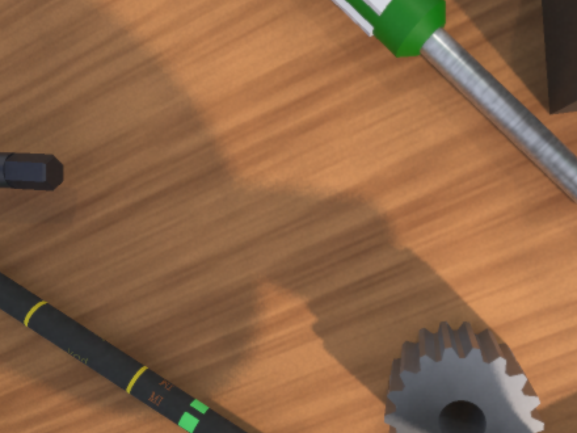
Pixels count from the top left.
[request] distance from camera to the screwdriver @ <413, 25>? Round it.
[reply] 11 centimetres
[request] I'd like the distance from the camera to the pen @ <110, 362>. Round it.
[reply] 14 centimetres
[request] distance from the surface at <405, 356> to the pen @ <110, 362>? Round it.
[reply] 7 centimetres
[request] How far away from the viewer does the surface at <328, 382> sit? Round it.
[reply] 13 centimetres
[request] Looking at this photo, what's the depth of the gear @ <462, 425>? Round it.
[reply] 12 centimetres
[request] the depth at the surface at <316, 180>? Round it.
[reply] 13 centimetres
